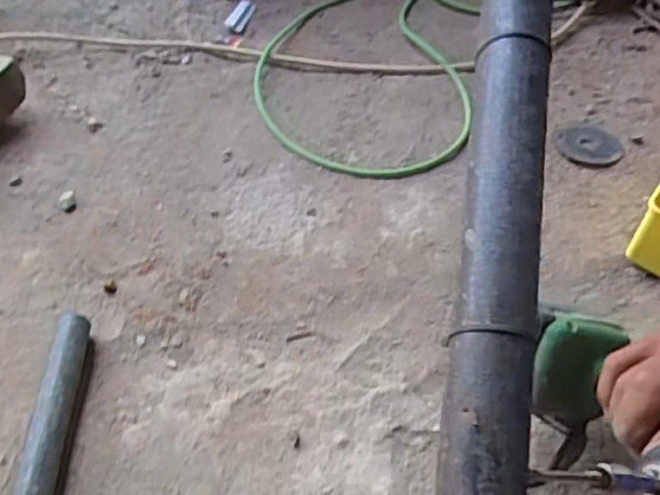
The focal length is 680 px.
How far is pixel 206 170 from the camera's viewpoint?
767 millimetres

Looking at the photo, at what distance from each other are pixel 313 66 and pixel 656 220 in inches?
18.41

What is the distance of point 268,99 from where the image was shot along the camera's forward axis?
83.8 centimetres

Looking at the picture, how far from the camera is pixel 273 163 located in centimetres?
77.4

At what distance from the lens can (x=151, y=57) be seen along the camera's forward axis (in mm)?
903

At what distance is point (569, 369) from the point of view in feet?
1.560

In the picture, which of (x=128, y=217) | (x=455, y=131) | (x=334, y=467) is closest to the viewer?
(x=334, y=467)

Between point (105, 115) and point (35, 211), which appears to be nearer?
point (35, 211)

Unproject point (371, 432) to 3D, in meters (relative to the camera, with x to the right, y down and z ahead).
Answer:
(0.034, 0.150, 0.554)

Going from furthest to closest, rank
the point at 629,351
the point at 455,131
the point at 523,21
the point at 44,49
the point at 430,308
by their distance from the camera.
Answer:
the point at 44,49 → the point at 455,131 → the point at 430,308 → the point at 629,351 → the point at 523,21

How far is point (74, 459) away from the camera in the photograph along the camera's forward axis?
53.5cm

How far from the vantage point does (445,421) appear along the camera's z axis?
23.6 centimetres

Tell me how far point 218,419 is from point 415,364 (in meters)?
0.176

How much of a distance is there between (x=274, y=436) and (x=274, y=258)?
189 millimetres

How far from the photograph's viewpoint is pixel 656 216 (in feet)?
2.010

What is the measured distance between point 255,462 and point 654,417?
11.64 inches

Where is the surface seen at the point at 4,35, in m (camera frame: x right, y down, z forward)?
(-0.436, -0.283, 0.904)

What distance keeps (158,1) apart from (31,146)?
1.132 ft

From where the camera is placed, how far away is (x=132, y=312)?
631 millimetres

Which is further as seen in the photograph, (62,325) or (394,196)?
(394,196)

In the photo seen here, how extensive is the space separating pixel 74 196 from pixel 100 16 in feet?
1.219

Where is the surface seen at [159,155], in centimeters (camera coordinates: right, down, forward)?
(-19.6, -10.6, 77.9)
